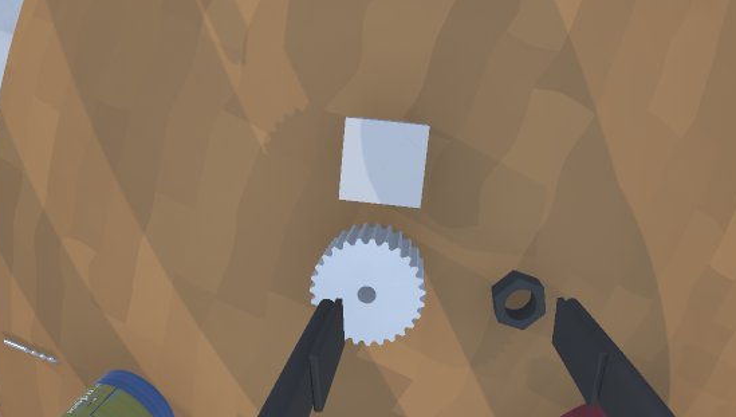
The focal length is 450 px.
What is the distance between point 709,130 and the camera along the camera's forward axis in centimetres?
14.5

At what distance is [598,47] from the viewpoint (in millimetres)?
146

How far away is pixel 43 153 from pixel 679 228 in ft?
0.96

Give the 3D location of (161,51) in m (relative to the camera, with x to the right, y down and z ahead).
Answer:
(-0.086, -0.065, 0.164)

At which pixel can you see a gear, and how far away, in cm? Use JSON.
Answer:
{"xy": [376, 272], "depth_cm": 14.9}

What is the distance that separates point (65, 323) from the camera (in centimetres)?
19.9

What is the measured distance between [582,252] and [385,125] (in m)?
0.10

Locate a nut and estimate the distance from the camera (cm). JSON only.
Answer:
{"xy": [523, 313], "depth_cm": 16.5}

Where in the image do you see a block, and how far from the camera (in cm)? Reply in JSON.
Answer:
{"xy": [384, 161], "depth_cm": 13.8}

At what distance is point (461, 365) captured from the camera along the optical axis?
17.8cm

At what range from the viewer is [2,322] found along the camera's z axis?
0.21 metres

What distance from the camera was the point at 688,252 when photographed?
0.515 ft

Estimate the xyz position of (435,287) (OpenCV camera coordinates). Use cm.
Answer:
(2.6, 3.1, 17.2)

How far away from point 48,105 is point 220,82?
0.10 meters

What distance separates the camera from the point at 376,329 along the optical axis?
0.505ft

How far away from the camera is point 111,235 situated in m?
0.18
